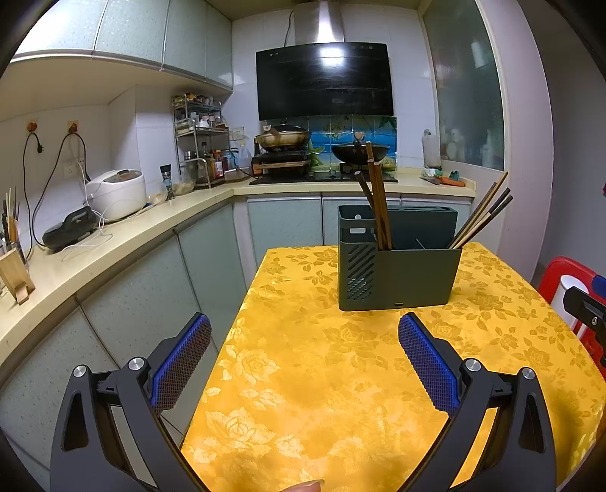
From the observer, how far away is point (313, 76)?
1121 millimetres

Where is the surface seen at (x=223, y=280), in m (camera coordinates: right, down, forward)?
(-0.369, 0.134, 1.043)

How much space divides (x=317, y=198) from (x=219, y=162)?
2.336ft

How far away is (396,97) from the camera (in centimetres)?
118.8

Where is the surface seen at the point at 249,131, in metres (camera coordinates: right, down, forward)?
(-0.369, -0.835, 1.447)

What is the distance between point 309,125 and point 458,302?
1396 millimetres

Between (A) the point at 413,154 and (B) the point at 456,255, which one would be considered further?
(A) the point at 413,154

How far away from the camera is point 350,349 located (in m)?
0.303

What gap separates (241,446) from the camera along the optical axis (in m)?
0.176

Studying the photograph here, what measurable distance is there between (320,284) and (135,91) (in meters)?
1.221

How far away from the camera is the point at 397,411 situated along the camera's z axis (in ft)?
0.664

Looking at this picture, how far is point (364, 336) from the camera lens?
1.059 feet

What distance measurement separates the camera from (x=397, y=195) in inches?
37.79

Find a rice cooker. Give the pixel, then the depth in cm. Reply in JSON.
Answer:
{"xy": [116, 195], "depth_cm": 67.9}

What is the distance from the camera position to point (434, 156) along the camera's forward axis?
47.43 inches

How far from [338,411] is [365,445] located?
53mm

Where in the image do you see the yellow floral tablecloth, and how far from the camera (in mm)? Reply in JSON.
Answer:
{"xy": [322, 379], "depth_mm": 261}

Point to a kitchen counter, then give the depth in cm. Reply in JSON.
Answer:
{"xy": [114, 246], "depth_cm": 45.4}

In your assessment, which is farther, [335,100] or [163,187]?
[335,100]

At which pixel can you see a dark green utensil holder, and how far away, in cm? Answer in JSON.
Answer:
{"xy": [402, 273], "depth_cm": 34.0}
